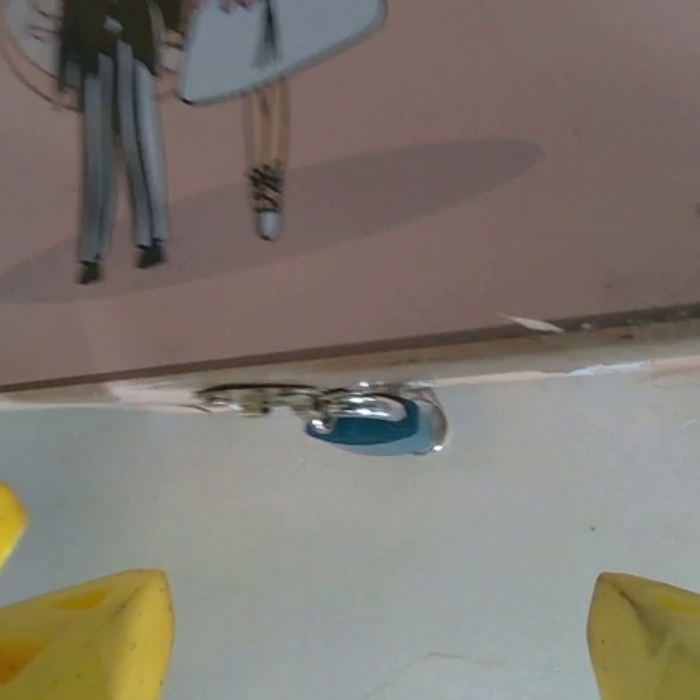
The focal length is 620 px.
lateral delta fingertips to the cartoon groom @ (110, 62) left by 4.7 centimetres
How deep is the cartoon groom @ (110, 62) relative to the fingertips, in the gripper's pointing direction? around 5.0 centimetres
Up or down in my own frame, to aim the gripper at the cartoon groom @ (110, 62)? up
